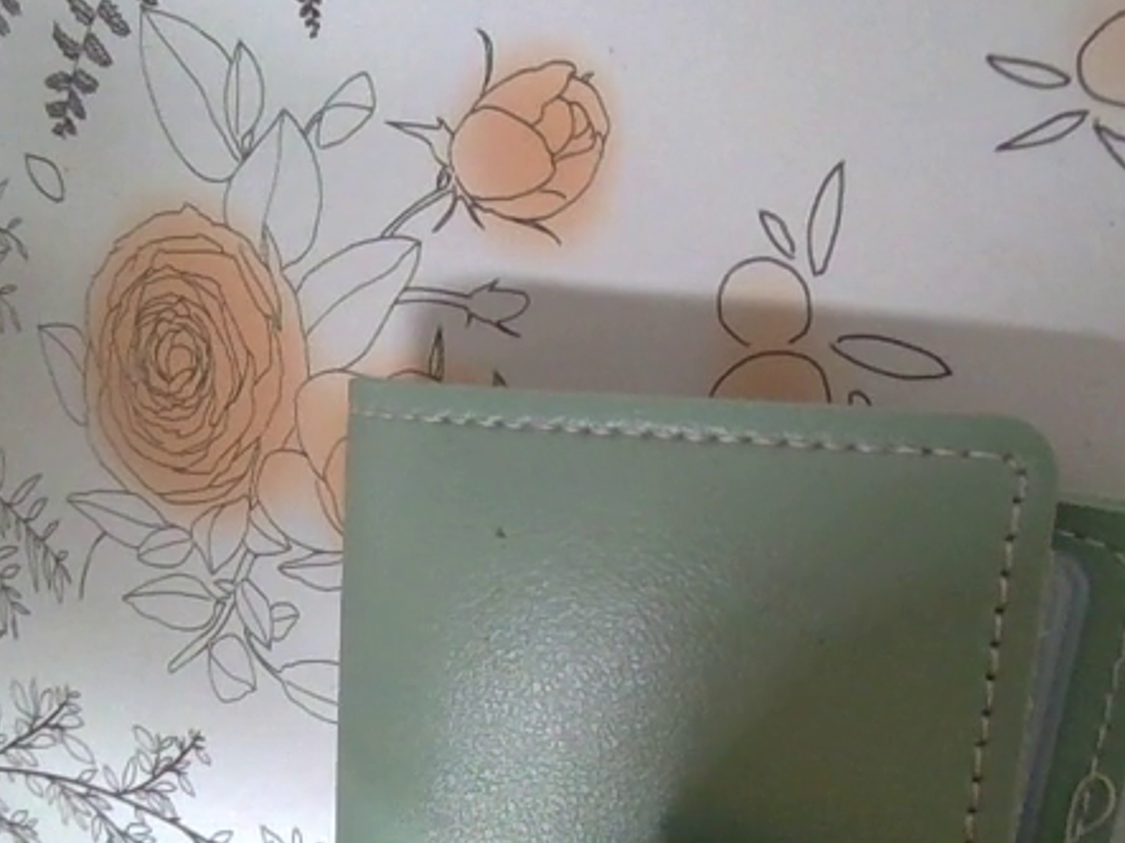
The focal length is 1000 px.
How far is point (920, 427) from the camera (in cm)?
8.1
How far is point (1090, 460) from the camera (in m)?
0.09
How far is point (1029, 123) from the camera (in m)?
0.09
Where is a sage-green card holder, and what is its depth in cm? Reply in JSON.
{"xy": [778, 646], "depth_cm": 8.7}
